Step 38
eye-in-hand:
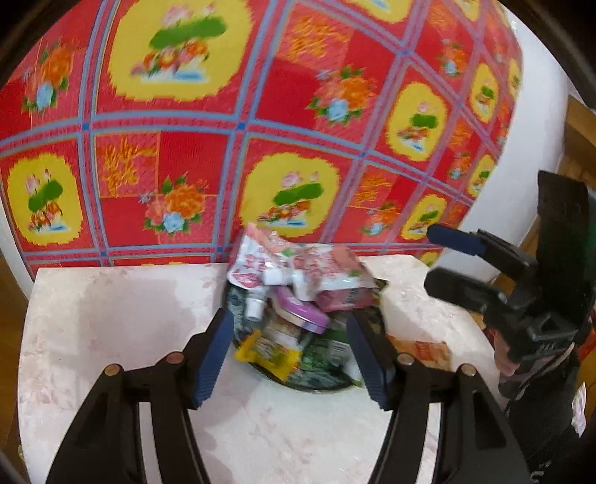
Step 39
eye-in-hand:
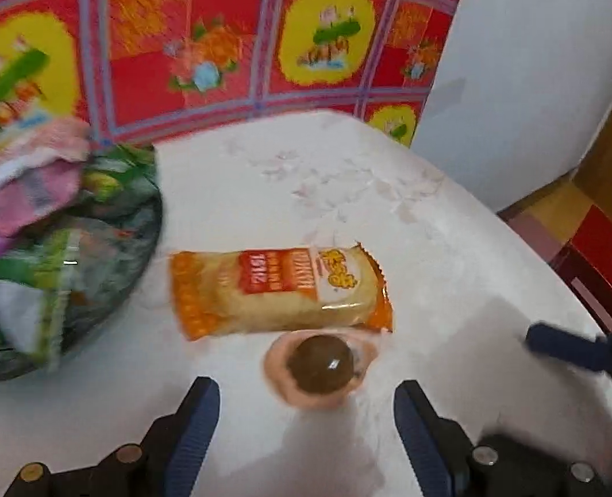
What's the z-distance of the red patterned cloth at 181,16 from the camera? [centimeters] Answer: 21.9 cm.
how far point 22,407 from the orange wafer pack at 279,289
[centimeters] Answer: 13.1 cm.
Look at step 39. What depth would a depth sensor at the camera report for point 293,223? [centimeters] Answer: 21.1 cm.
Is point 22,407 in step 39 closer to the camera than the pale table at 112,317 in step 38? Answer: Yes.
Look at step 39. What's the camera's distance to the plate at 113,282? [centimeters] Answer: 14.6 cm.
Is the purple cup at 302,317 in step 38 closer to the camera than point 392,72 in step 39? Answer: Yes.
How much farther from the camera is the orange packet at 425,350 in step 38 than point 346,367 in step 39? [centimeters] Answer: 7.3 cm.
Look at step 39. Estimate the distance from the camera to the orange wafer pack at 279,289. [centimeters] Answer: 14.9 cm.
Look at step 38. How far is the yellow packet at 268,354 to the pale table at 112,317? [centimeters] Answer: 15.1 cm.
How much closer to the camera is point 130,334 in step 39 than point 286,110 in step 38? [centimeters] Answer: 3.9 cm.
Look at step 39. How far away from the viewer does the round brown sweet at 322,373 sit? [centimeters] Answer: 13.2 cm.
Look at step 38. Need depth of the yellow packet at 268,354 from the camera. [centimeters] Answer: 15.4 cm.
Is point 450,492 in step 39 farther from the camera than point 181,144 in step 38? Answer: No.
